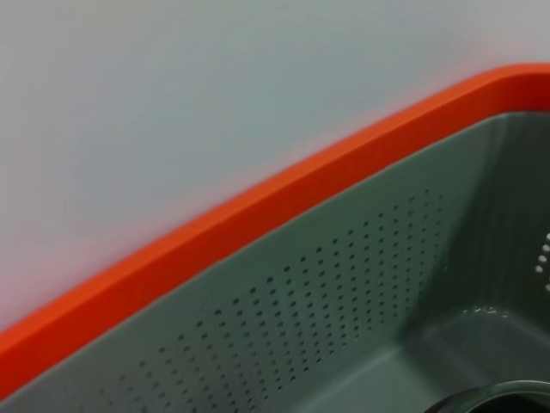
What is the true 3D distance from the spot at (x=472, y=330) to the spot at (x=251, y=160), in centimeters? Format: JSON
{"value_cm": 23.6}
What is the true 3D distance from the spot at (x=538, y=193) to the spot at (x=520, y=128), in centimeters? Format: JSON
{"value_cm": 4.4}
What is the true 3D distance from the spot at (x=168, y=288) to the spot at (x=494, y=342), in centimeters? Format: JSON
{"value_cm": 24.7}
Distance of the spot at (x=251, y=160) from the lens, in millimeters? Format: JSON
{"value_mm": 217}
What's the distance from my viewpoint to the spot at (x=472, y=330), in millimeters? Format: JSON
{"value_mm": 368}
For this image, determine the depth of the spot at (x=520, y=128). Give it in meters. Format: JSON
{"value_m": 0.276}
